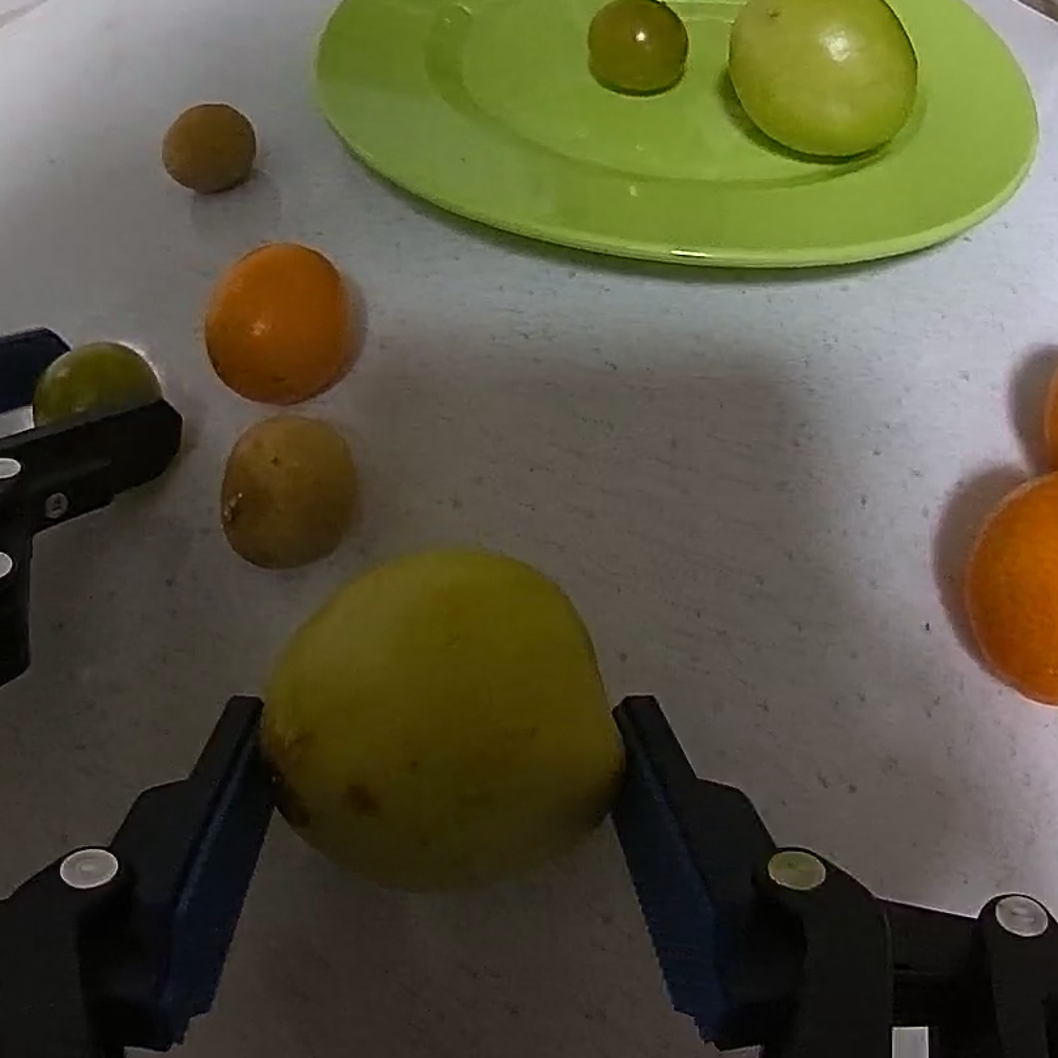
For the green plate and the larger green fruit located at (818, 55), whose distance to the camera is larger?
green plate
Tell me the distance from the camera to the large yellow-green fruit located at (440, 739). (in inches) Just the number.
3.6
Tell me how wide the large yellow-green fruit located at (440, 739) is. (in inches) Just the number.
1.7
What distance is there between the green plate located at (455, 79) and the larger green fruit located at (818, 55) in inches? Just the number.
4.3
